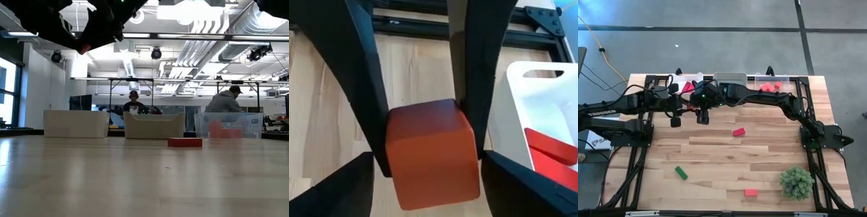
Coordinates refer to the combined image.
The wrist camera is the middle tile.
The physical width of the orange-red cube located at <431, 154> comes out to 0.034 m.
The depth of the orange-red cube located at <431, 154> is 0.103 m.
